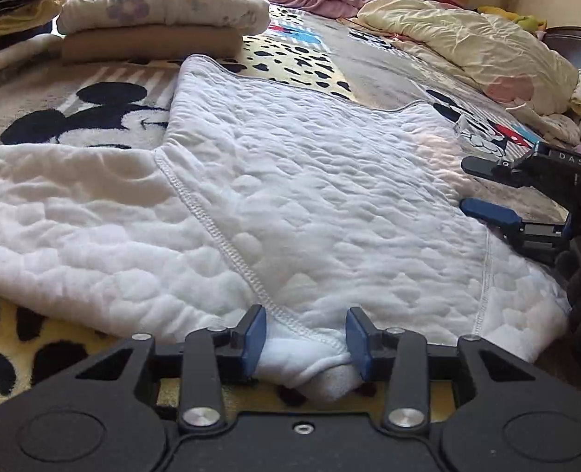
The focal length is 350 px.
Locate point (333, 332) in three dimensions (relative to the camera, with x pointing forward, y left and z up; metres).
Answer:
(0.150, -0.019, -0.043)

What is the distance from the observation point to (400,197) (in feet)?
0.807

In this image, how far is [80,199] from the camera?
166mm

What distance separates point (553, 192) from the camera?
0.211 m

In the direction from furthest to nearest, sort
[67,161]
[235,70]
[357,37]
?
[357,37] > [235,70] > [67,161]

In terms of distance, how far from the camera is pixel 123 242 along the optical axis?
0.155 metres

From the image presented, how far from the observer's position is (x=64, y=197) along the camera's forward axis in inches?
6.44

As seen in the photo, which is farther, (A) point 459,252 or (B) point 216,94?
(B) point 216,94

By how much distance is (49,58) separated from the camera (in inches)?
13.28

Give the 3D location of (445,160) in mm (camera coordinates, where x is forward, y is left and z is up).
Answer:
(299, -146, 71)

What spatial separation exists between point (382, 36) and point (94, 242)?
1.202m

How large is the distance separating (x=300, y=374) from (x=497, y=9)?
2027 mm

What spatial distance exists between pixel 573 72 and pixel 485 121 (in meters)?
0.768

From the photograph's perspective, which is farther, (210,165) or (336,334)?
(210,165)

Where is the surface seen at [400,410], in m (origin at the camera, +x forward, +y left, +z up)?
(0.060, -0.022, -0.035)

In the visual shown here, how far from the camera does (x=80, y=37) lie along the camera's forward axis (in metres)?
0.317

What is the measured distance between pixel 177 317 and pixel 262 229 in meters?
0.066

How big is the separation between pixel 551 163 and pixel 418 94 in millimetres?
412

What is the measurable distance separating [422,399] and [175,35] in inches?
18.21

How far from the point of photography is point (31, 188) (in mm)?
158

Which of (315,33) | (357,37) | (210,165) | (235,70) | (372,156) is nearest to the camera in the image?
(210,165)

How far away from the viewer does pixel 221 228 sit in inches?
6.88
